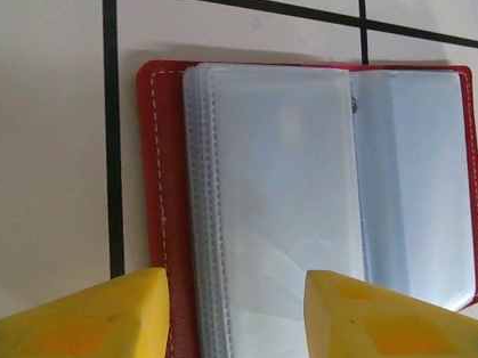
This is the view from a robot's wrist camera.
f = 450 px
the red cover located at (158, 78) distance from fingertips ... 0.05m.
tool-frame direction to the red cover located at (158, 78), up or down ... Up.
